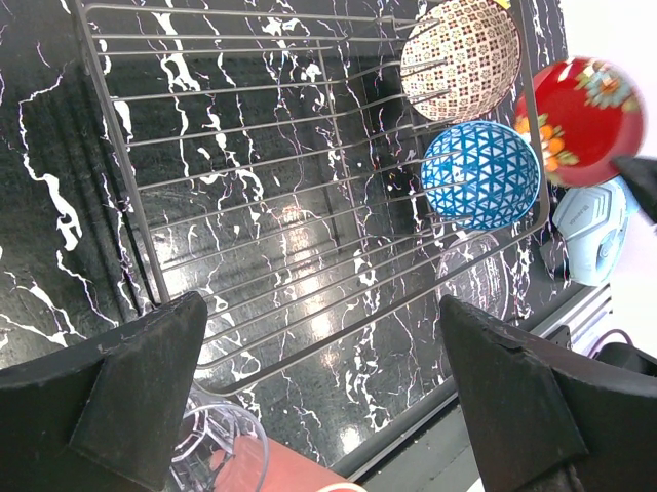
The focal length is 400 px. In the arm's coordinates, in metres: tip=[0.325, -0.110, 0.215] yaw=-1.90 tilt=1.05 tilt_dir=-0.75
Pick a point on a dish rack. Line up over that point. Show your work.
Dish rack: pixel (347, 64)
Spot straight below the gripper: (175, 281)
Offset right in the picture: about 0.163 m
Offset up in the picture: about 0.224 m
Picture right, in the arm's axes = (cos(yaw), sin(yaw)) = (cos(-1.90), sin(-1.90)) = (-0.323, -0.946)
Picture up, in the arm's axes = (-sin(yaw), cos(yaw)) = (0.946, -0.323)
Move = offset right * picture right + offset up * picture up = 0.163 * (-0.323, -0.946) + 0.224 * (0.946, -0.323) = (0.159, -0.227) m
New position = tip + move = (0.325, -0.110) + (0.159, -0.227) = (0.484, -0.337) m
Length of the move = sqrt(0.159^2 + (-0.227)^2) = 0.277 m
Lined up before moving (within 0.02 m)? 0.277 >= 0.02, so no
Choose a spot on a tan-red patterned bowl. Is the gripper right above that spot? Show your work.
Tan-red patterned bowl: pixel (468, 35)
Spot straight below the gripper: (175, 281)
Offset right in the picture: about 0.235 m
Offset up in the picture: about 0.237 m
Picture right, in the arm's axes = (cos(yaw), sin(yaw)) = (cos(-1.90), sin(-1.90)) = (-0.323, -0.946)
Picture up, in the arm's axes = (-sin(yaw), cos(yaw)) = (0.946, -0.323)
Move = offset right * picture right + offset up * picture up = 0.235 * (-0.323, -0.946) + 0.237 * (0.946, -0.323) = (0.148, -0.299) m
New position = tip + move = (0.325, -0.110) + (0.148, -0.299) = (0.473, -0.409) m
Length of the move = sqrt(0.148^2 + (-0.299)^2) = 0.334 m
Lined up (within 0.02 m)? 0.334 >= 0.02, so no
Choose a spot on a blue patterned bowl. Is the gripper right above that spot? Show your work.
Blue patterned bowl: pixel (498, 166)
Spot straight below the gripper: (175, 281)
Offset right in the picture: about 0.276 m
Offset up in the picture: about 0.116 m
Picture right, in the arm's axes = (cos(yaw), sin(yaw)) = (cos(-1.90), sin(-1.90)) = (-0.323, -0.946)
Picture up, in the arm's axes = (-sin(yaw), cos(yaw)) = (0.946, -0.323)
Move = offset right * picture right + offset up * picture up = 0.276 * (-0.323, -0.946) + 0.116 * (0.946, -0.323) = (0.021, -0.299) m
New position = tip + move = (0.325, -0.110) + (0.021, -0.299) = (0.346, -0.409) m
Length of the move = sqrt(0.021^2 + (-0.299)^2) = 0.300 m
Lined up (within 0.02 m)? 0.300 >= 0.02, so no
